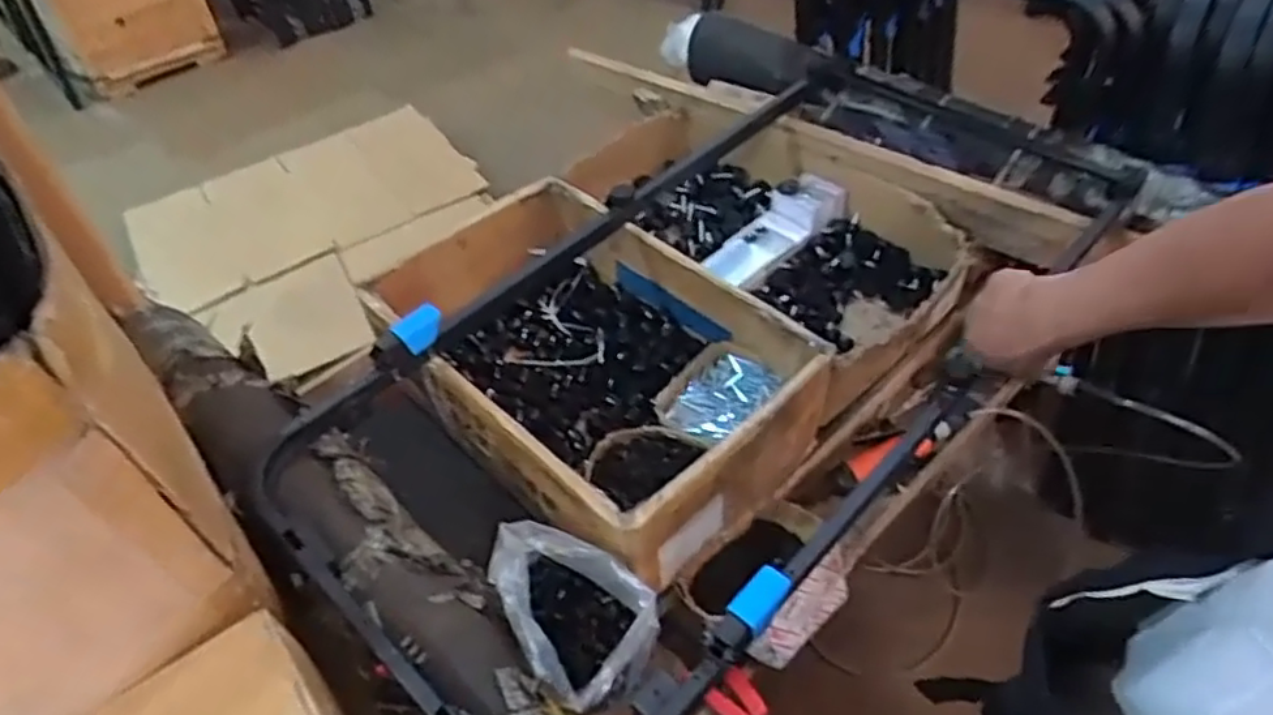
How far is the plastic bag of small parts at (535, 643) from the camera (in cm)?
81.6
